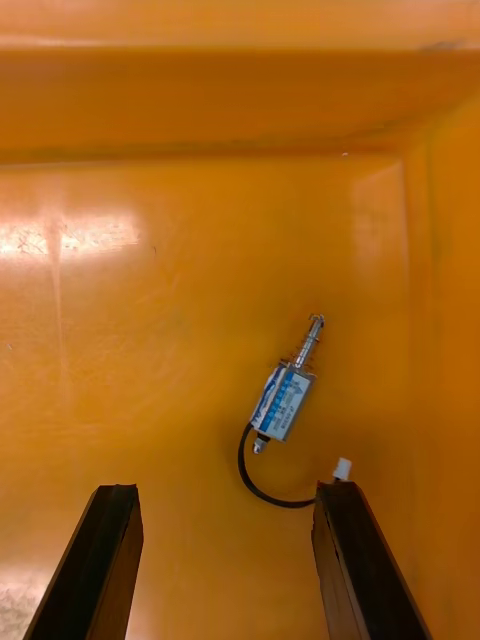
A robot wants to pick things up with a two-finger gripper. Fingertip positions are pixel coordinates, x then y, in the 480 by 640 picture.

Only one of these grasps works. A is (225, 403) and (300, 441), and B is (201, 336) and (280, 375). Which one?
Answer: A

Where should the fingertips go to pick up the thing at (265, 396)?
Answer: [[252, 350], [327, 388]]

